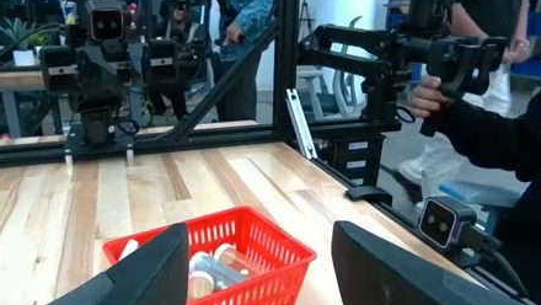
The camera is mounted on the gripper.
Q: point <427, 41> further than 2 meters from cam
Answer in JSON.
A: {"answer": false}
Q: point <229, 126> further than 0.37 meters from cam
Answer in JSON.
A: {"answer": true}
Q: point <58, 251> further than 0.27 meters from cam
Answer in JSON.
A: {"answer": true}
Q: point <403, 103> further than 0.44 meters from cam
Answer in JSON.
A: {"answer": true}
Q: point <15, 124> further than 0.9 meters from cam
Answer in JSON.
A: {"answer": true}
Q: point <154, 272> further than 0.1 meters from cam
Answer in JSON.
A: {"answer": false}
